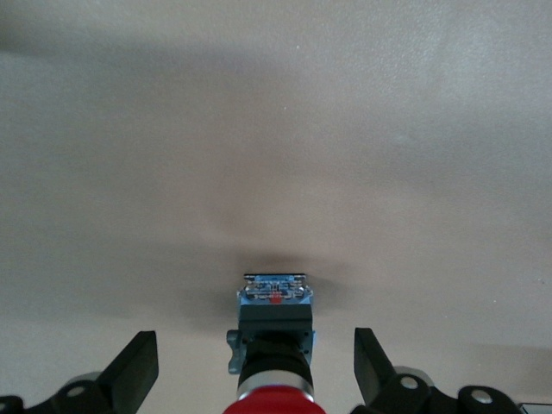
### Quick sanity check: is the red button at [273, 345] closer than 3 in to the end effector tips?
yes

